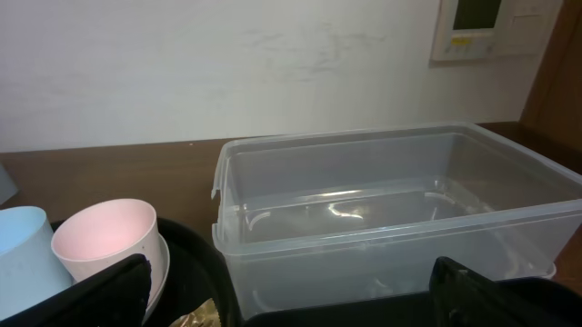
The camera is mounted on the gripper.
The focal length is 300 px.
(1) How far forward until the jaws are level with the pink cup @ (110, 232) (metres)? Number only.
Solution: 0.144
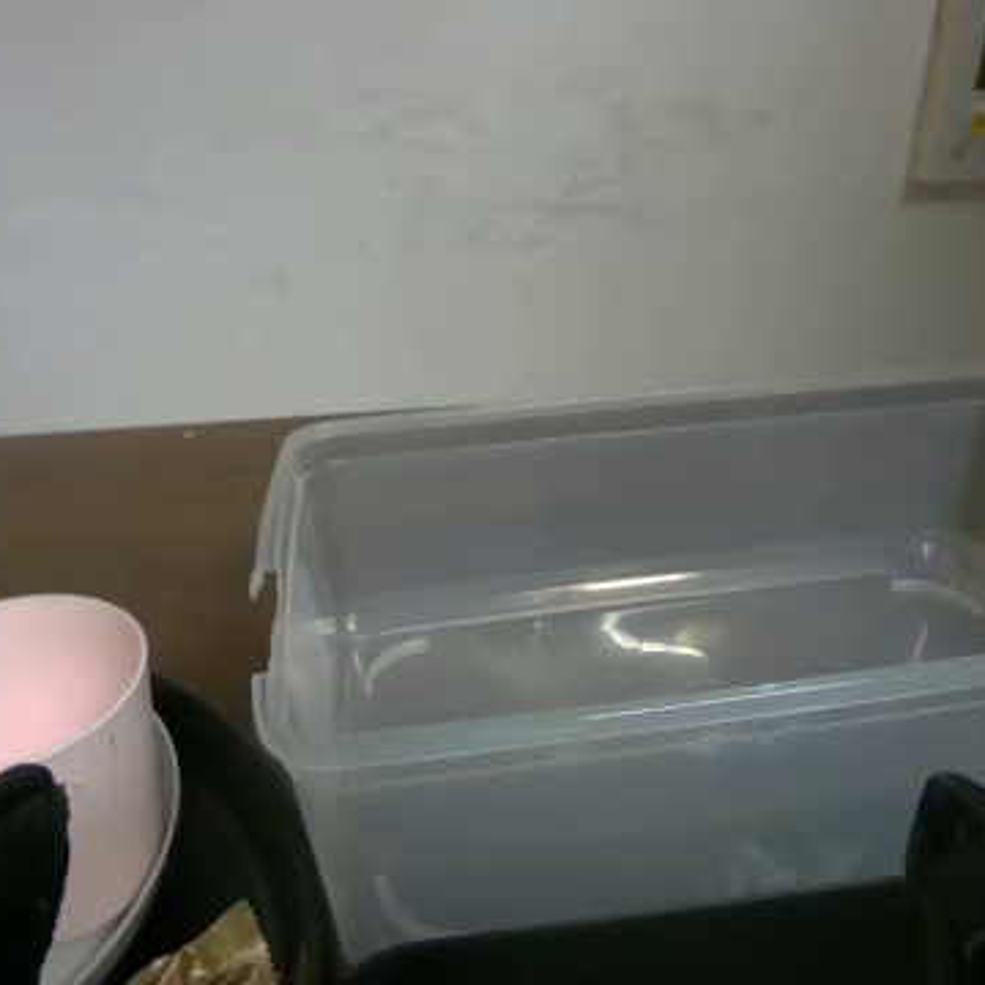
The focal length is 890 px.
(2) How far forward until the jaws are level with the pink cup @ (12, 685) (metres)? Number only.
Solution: 0.153
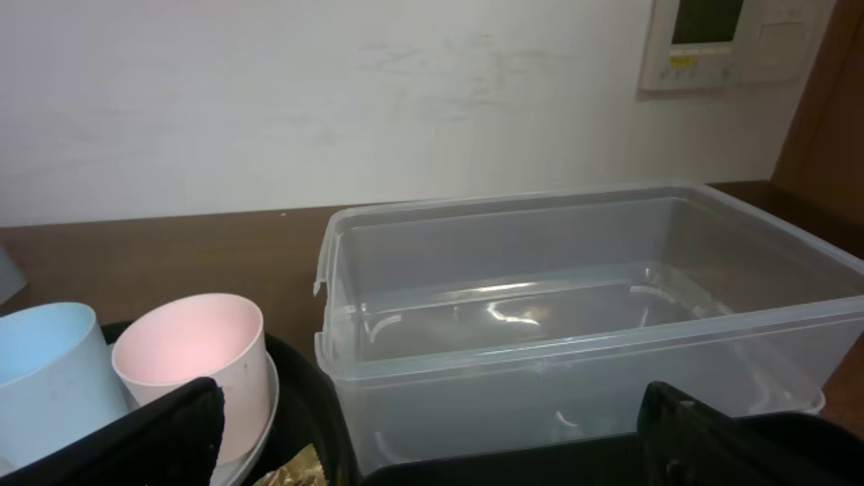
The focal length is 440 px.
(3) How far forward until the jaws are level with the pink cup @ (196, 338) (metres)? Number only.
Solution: 0.153
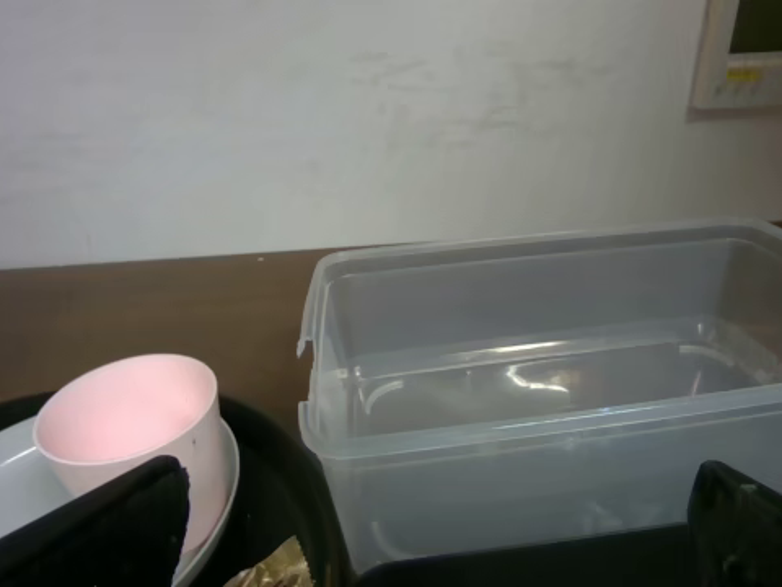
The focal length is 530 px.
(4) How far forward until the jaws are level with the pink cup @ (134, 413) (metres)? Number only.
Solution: 0.149
